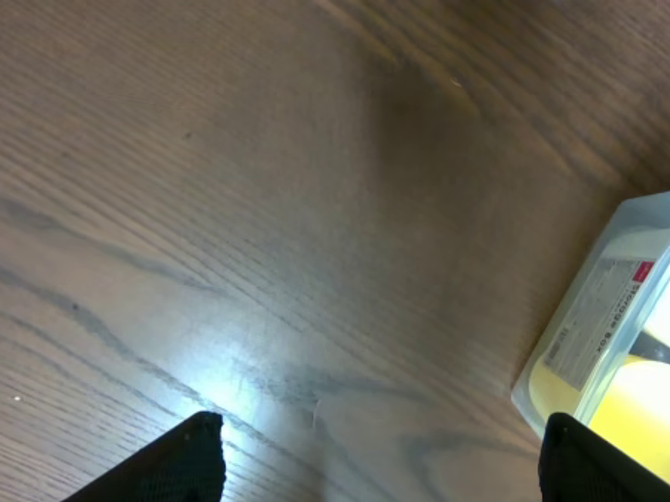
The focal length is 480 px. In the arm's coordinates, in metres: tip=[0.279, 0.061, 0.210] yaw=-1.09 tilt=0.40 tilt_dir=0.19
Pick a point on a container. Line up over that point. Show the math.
Container: at (590, 336)
Where the gripper would land: (332, 294)
Error right in the image: about 0.141 m
Error up in the image: about -0.016 m
Image right, in the arm's axes = (cos(yaw), sin(yaw)) = (cos(-1.09), sin(-1.09)) = (0.462, -0.887)
Image up, in the arm's axes = (-sin(yaw), cos(yaw)) = (0.887, 0.462)
Move = error right * image right + error up * image up = 0.141 * (0.462, -0.887) + (-0.016) * (0.887, 0.462) = (0.051, -0.132) m
Goal = tip + move = (0.279, 0.061) + (0.051, -0.132) = (0.330, -0.071) m
Distance to move = sqrt(0.051^2 + (-0.132)^2) = 0.142 m
Already lined up (within 0.02 m)? 0.142 >= 0.02, so no
